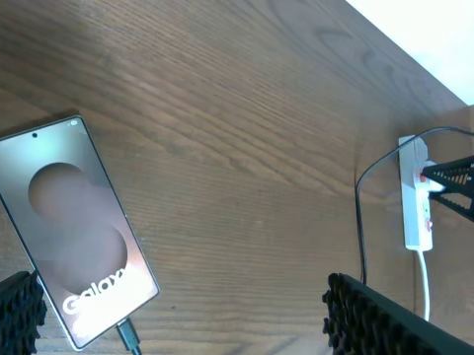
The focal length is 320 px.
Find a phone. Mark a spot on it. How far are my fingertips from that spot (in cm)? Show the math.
Where the fingertips would meet: at (189, 291), depth ~ 9.5 cm
Phone: at (43, 167), depth ~ 23.6 cm
Forward = object depth - fingertip depth = 23.6 - 9.5 = 14.1 cm
Right of the fingertips ~ -10.8 cm
Down from the fingertips ~ -4.2 cm
Distance = sqrt(forward**2 + right**2 + down**2) = sqrt(14.1**2 + (-10.8)**2 + (-4.2)**2) = 18.3 cm
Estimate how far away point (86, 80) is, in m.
0.272
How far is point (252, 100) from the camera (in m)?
0.387
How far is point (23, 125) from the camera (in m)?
0.239
